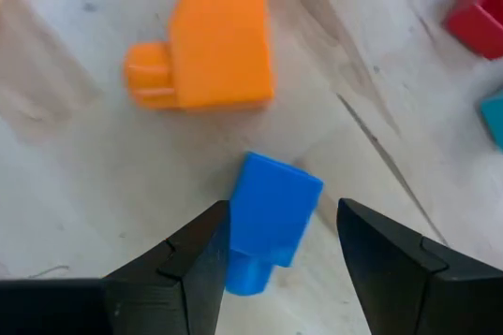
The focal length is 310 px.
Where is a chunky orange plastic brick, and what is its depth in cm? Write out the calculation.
Location: (213, 54)
Endpoints: (125, 56), (269, 52)
Size in pixels = √((269 - 125)² + (56 - 52)²) = 144 px
Actual size ≈ 5.6 cm
Distance from the camera = focal length × actual size / size in pixels = 310 × 5.6 / 144 = 12.1 cm
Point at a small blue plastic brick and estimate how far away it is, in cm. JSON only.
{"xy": [268, 221], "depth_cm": 11.9}
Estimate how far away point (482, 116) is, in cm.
15.6
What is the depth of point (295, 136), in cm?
15.0
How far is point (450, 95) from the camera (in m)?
0.15
